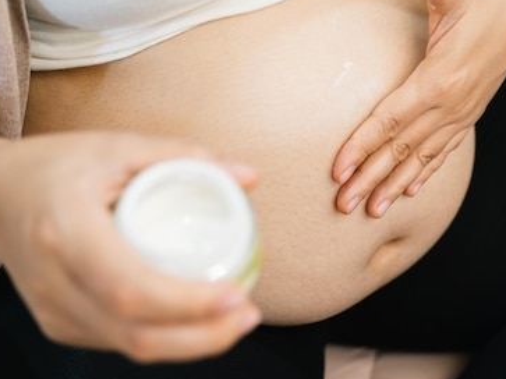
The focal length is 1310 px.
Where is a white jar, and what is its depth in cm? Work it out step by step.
Position in the image: (191, 222)
Opposite edges: (127, 186), (259, 261)
Size in pixels = √((259 − 127)² + (261 − 186)²) = 152 px
True size ≈ 6.0 cm
Depth = focal length × true size ÷ size in pixels = 1310 × 6.0 ÷ 152 = 51.7 cm
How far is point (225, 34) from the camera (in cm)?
75.9
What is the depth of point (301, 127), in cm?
75.0
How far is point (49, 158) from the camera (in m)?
0.531
